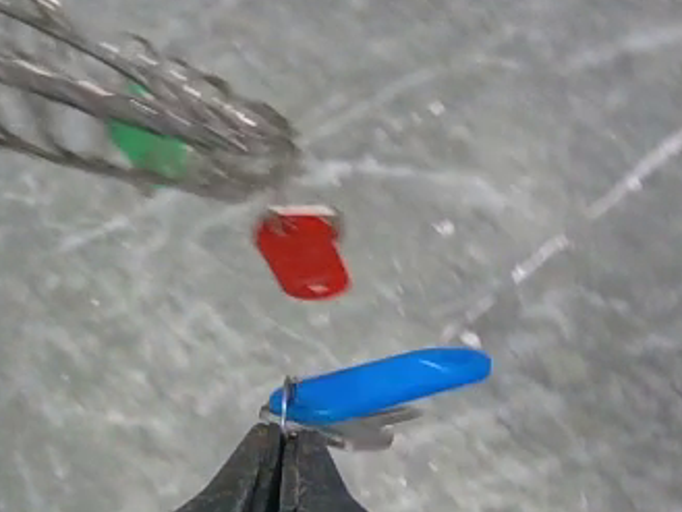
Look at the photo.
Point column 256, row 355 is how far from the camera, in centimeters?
40.2
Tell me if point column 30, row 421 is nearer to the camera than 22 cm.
nope
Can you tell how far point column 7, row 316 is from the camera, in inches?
18.2
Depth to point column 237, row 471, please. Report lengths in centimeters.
11.6
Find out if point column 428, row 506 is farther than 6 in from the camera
yep
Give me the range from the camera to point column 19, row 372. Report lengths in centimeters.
44.3
